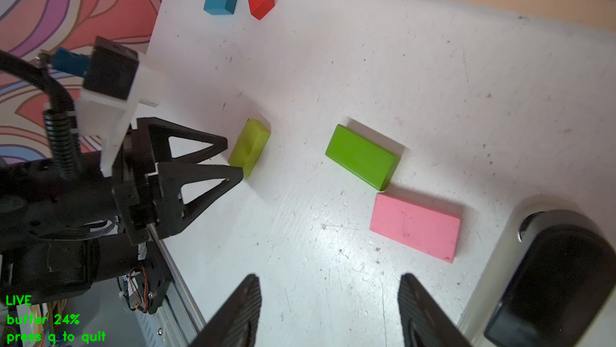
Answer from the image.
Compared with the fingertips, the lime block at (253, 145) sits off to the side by 3.6 inches left.
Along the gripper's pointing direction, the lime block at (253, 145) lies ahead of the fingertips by 7.3 inches.
